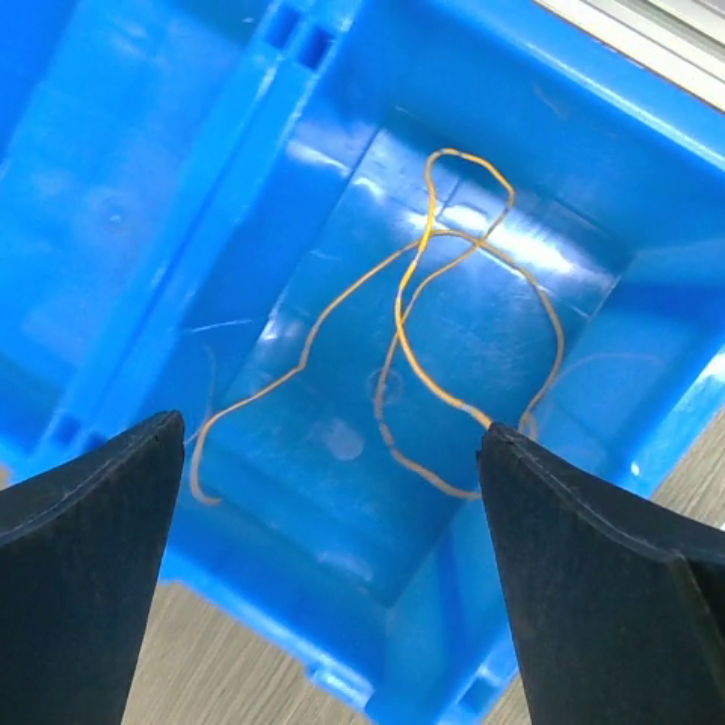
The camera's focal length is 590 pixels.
Question: Need to know: does aligning with the blue bin at pixel (120, 197) require a leftward move of the jaws? Yes or no?
Answer: yes

Question: What forward advance puts the fingertips level with the blue bin at pixel (120, 197) in cm? Digits only.
Answer: 16.0

